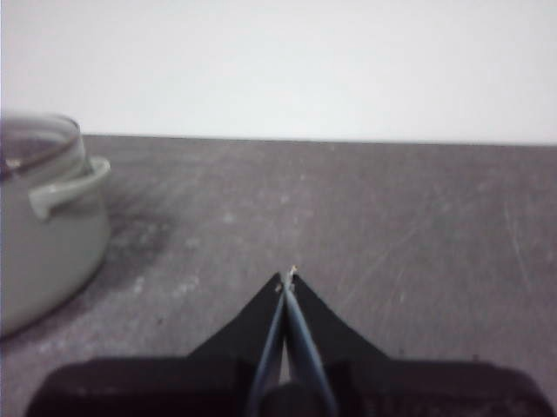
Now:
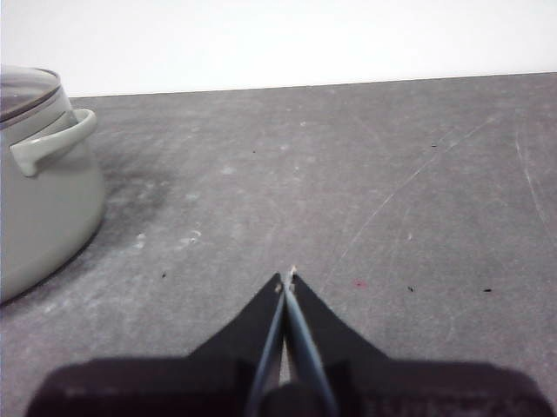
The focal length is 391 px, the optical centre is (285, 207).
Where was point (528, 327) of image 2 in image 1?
hidden
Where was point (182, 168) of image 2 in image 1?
[184, 213]
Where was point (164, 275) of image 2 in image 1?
[160, 321]
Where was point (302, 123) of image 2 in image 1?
[302, 177]
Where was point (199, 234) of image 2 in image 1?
[197, 281]
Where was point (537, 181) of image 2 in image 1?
[524, 251]
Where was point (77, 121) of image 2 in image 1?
[91, 169]
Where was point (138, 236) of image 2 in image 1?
[137, 280]
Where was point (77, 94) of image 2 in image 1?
[86, 132]
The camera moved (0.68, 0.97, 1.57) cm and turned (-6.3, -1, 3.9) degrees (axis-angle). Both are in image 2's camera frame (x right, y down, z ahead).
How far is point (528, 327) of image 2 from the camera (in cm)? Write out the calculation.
Same point in image 1: hidden, so can't triangulate
Estimated depth ≈ 25.0 cm
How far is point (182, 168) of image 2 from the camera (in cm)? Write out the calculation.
Same point in image 1: (184, 213)
Lens distortion: small
Corrected for the turn = (184, 213) rotated by (6.3, 1, -3.9) degrees = (190, 177)
Parallax in y = 177 - 168 = 9 px, too small to triangulate
Estimated depth ≈ 49.1 cm
